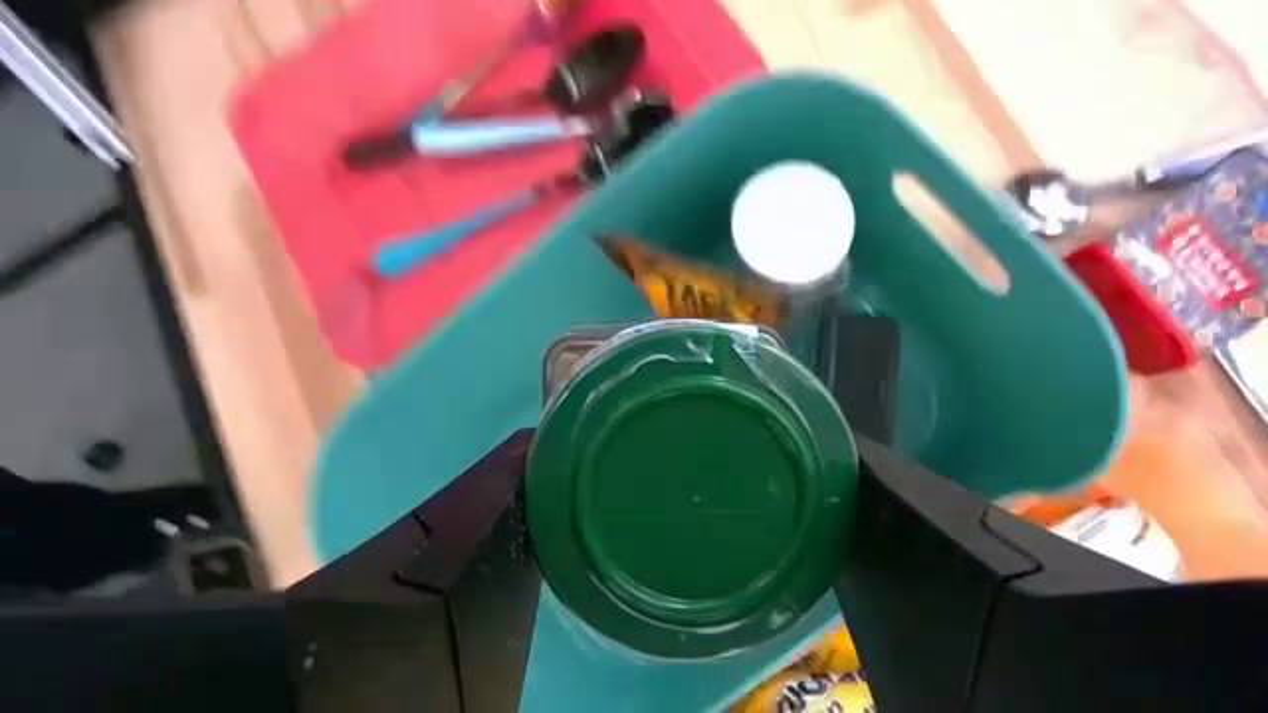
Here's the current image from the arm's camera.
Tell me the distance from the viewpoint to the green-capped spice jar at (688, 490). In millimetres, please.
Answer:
Somewhere near 82 mm.
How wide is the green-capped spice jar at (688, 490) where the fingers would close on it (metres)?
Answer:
That'd be about 0.044 m.
